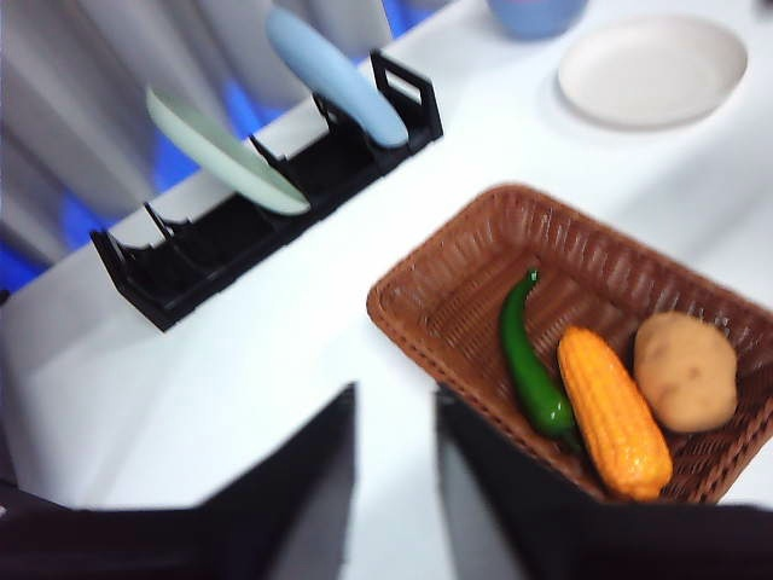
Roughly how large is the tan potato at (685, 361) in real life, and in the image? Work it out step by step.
True span ~ 8.3 cm
Edge pixels: (685, 314), (685, 433)
Span in the image = 433 - 314 = 119 px
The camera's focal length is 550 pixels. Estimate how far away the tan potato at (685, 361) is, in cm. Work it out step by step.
Depth = focal length * true span / span in the image = 550 * 8.3 / 119 = 38.4 cm
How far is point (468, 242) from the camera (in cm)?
51.1
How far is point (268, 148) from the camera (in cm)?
75.2
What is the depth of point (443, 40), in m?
0.802
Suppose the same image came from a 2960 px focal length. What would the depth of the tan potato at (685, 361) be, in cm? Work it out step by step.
Depth = focal length * true span / span in the image = 2960 * 8.3 / 119 = 206.5 cm
